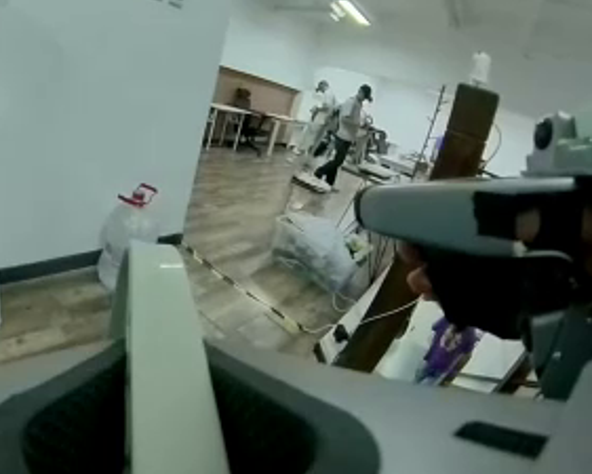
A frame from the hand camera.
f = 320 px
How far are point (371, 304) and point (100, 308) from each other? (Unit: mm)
1102 millimeters
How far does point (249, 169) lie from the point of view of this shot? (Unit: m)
4.005 meters
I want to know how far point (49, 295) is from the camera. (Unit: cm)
108.2 centimeters
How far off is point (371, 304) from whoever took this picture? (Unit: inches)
50.3 inches
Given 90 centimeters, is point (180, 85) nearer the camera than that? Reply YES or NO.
NO
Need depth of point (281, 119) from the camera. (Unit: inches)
199.0 inches
